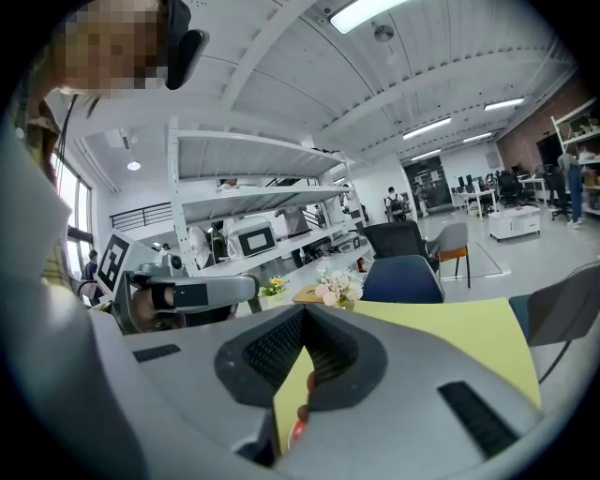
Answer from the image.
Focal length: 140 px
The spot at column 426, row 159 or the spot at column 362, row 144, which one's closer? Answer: The spot at column 362, row 144.
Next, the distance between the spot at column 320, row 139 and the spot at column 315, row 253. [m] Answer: 2.22 metres.
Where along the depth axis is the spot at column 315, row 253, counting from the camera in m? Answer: 2.18 metres.
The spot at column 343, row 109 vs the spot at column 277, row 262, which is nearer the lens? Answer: The spot at column 343, row 109.
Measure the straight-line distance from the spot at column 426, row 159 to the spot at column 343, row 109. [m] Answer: 4.72 metres.
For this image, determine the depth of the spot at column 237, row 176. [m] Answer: 1.38 metres.
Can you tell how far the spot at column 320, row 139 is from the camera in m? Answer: 2.48 metres.
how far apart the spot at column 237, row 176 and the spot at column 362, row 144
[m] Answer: 3.69 metres.
